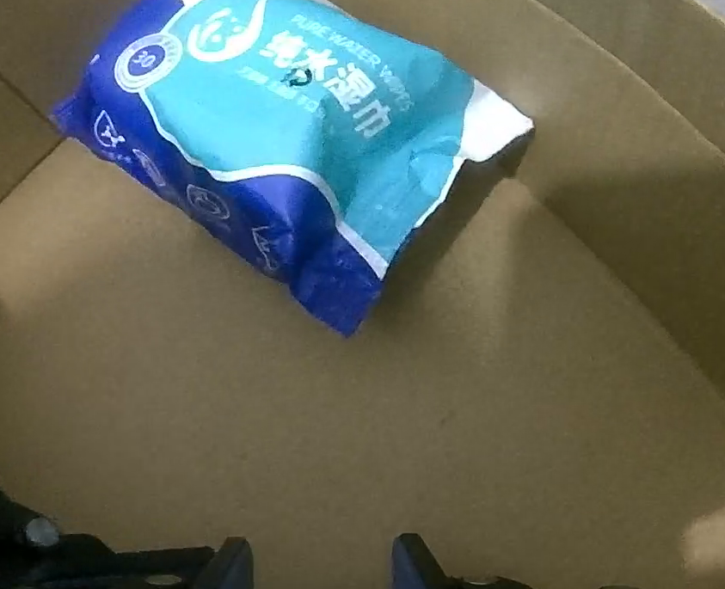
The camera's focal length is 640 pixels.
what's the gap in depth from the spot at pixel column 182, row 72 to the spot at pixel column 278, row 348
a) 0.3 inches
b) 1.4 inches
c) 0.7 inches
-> b) 1.4 inches
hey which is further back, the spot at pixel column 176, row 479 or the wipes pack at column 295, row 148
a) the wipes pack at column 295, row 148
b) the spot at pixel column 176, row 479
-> b) the spot at pixel column 176, row 479
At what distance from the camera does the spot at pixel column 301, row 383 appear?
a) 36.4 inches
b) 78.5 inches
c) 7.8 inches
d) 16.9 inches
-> c) 7.8 inches
